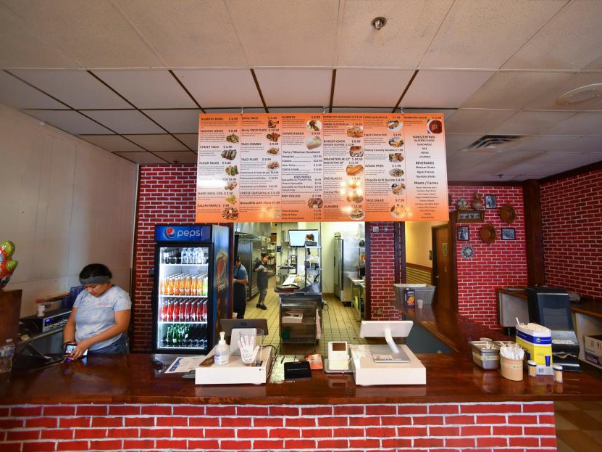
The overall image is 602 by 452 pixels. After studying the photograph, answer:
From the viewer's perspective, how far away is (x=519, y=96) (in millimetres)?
2668

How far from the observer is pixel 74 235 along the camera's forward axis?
13.4 ft

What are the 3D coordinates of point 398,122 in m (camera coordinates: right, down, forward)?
(1.00, -1.05, 2.94)

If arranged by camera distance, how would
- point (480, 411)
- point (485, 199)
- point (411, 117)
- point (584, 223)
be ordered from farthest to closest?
point (485, 199) > point (584, 223) > point (411, 117) > point (480, 411)

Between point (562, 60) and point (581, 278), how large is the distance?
4.69 meters

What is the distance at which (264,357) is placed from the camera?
216 cm

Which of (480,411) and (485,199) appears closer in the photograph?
(480,411)

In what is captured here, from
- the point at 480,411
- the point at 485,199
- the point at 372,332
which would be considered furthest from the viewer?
the point at 485,199

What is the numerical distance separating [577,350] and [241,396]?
8.48 feet

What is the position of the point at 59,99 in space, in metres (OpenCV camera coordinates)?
(-2.35, -1.24, 2.97)

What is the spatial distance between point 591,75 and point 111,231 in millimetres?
6071

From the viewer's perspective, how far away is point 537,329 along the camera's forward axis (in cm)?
203

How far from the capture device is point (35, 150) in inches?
138

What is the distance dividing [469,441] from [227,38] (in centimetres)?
314

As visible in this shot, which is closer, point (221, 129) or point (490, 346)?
point (490, 346)

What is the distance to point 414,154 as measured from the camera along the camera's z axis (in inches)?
114

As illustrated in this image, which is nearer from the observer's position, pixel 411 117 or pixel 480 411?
pixel 480 411

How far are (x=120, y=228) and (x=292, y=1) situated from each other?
4.58m

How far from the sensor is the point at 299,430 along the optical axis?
6.21ft

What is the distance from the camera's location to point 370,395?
176cm

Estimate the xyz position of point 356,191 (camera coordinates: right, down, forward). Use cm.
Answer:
(56, -35, 289)

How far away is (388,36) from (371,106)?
98cm

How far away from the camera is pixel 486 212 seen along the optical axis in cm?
607
